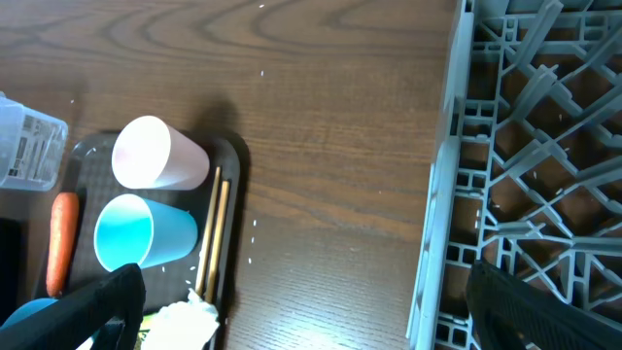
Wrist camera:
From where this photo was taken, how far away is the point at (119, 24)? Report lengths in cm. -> Close to 51.2 centimetres.
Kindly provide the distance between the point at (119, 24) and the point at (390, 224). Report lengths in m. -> 0.528 metres or so.
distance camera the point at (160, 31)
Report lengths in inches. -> 18.8 inches or so.
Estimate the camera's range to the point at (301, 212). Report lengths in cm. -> Estimated at 34.6 centimetres.
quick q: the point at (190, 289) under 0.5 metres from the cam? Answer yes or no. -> Yes
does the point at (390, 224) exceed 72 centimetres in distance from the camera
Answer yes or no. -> No
